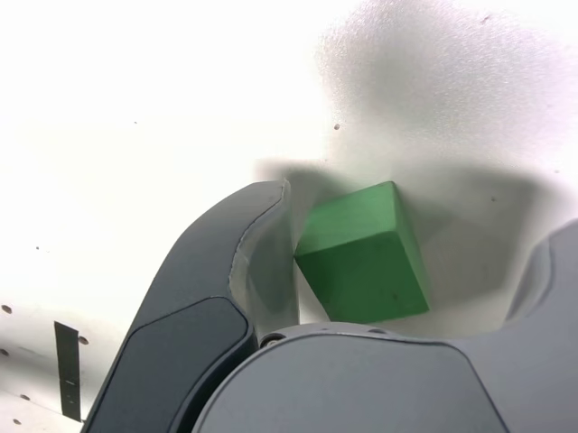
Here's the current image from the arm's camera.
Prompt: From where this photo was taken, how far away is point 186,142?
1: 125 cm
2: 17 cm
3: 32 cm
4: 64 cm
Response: 2

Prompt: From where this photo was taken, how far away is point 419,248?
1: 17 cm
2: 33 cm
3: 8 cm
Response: 1

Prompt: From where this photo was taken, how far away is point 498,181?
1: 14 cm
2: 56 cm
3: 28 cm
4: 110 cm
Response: 1

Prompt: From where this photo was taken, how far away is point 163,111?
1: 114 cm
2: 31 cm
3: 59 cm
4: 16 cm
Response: 4

